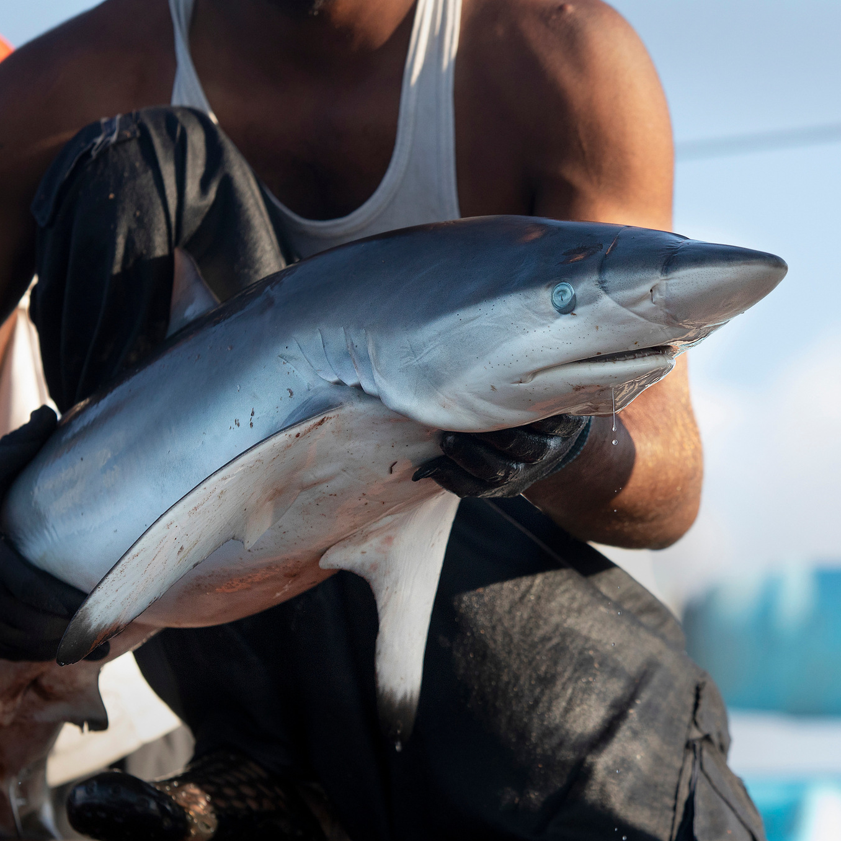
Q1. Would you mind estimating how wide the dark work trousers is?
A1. about 39 centimeters

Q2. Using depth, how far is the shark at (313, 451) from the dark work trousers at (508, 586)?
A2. about 39 centimeters

